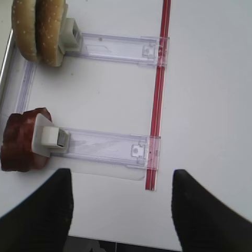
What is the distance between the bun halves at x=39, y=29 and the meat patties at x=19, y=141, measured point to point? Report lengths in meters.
0.11 meters
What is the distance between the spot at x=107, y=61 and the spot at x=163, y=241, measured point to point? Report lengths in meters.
0.22 meters
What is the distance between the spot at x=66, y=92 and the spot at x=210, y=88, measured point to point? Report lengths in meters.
0.18 meters
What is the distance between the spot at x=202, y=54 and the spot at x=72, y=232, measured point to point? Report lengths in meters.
0.26 meters
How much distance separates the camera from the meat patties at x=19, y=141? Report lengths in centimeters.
24 centimeters
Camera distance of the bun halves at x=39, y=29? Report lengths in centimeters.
25 centimeters
